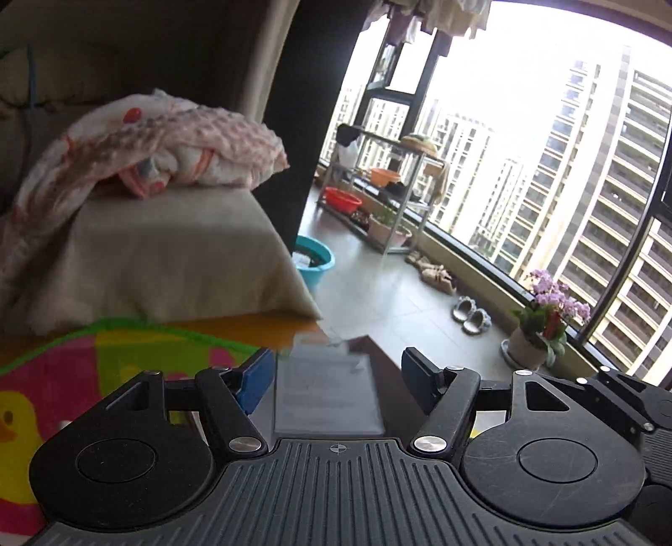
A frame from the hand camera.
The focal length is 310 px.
Let me know the depth of the flower pot seen at [542, 336].
About 52.7 inches
Please report the distance between the lens and the spot at pixel [464, 315].
About 67.4 inches
Looking at this photo, what's the depth of the pink blanket seen at [159, 142]?
About 10.6 inches
Can you tell how far the spot at pixel [318, 35] is from the camera?
About 26.4 inches
Please identify which of the spot at pixel [423, 202] and the spot at pixel [195, 352] is nearest the camera.
The spot at pixel [195, 352]
Which one's further back, the spot at pixel [440, 444] or the spot at pixel [81, 172]?
The spot at pixel [81, 172]
What's the depth to the spot at pixel [153, 167]?
About 11.1 inches
